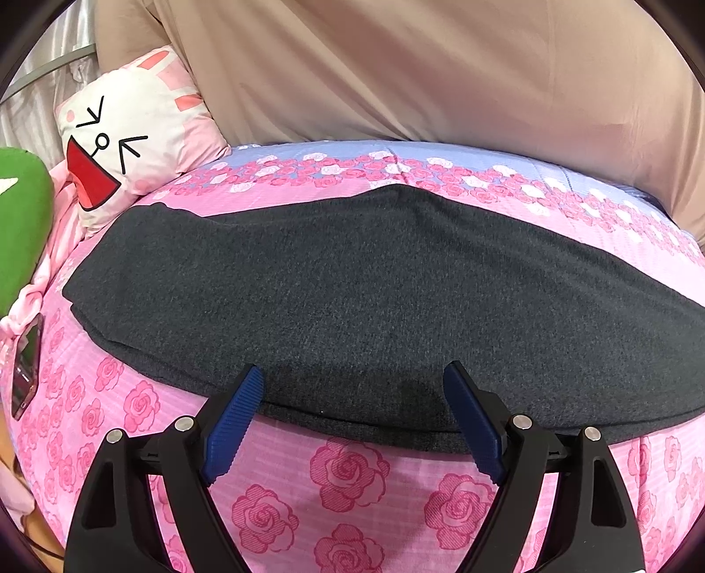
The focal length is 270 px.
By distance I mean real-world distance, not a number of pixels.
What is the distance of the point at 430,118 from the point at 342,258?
0.357 metres

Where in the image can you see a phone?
(27,366)

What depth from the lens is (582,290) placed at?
0.169m

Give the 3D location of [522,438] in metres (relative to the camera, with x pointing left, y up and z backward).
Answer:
(-0.049, -0.042, -0.061)

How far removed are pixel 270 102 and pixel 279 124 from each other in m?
0.056

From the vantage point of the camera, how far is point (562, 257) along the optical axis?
195 mm

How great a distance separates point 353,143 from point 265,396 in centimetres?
45.6

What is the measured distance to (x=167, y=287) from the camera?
173 mm

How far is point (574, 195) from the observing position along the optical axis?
0.300 m

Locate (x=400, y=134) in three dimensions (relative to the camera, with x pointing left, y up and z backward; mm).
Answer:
(-83, 293, -431)

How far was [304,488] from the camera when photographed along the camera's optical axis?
104 millimetres

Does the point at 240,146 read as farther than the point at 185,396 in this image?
Yes

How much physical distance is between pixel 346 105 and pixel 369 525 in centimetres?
53.4

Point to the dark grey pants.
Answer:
(353,300)

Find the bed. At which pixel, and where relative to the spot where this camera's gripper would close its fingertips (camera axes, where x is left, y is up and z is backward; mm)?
[353,494], offset (1, -57, 29)

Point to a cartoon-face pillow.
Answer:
(132, 146)

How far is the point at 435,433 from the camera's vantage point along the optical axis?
11.5 cm

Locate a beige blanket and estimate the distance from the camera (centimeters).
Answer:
[397,66], 30.2 centimeters

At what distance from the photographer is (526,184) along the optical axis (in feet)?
1.038

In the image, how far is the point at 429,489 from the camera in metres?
0.100

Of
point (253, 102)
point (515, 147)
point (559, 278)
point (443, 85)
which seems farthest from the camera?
point (253, 102)

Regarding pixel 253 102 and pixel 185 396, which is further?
pixel 253 102
